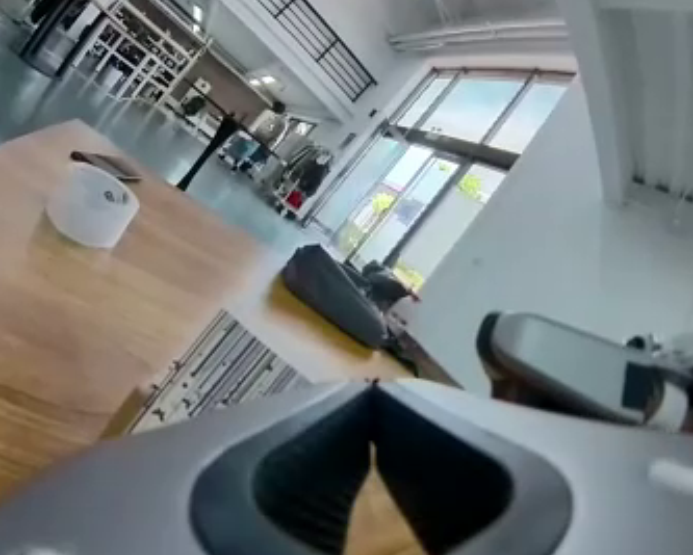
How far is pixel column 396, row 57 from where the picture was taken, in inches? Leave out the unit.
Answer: 210.7
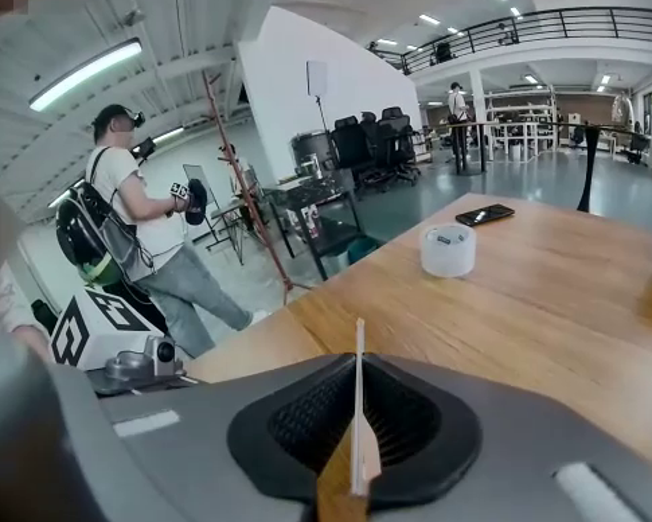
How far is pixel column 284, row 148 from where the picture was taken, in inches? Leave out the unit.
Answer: 96.3
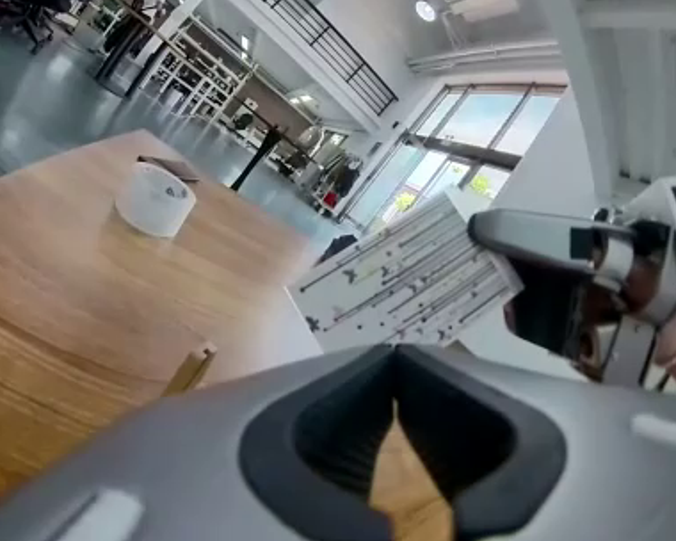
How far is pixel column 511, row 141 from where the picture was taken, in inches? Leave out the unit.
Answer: 130.2
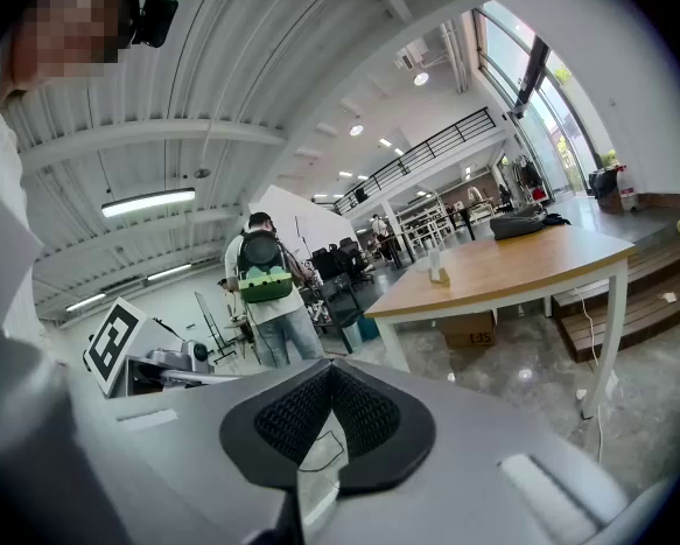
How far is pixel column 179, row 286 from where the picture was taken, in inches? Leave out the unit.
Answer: 142.6
